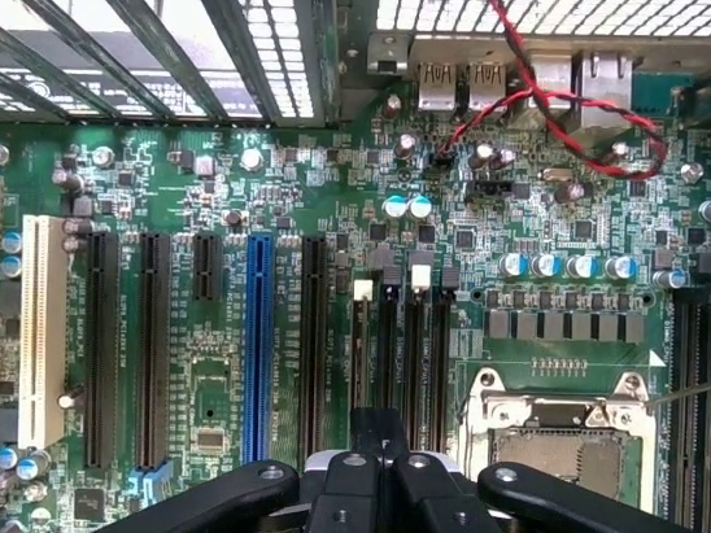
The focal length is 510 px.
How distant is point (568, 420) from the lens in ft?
0.651

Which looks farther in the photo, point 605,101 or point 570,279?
point 570,279

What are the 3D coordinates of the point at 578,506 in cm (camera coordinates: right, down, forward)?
(4.1, 4.4, 9.3)

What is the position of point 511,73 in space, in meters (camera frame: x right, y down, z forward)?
(0.056, -0.070, 0.188)

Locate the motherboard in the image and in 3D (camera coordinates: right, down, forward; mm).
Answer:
[245, 352], at (-42, 33, 192)

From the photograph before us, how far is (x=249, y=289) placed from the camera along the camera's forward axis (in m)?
0.190

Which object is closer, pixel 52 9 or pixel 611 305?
pixel 52 9

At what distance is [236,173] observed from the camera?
0.198 meters

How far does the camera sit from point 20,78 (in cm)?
15.5

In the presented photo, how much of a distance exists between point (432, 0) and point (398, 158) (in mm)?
64

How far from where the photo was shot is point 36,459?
0.188 meters

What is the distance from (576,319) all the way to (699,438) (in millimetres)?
69

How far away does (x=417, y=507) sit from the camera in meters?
0.093

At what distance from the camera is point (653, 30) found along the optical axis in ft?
0.533

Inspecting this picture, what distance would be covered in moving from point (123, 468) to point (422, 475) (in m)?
0.141

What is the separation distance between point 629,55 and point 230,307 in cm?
16.6

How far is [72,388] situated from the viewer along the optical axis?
0.626 ft

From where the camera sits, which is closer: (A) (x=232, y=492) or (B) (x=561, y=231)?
(A) (x=232, y=492)
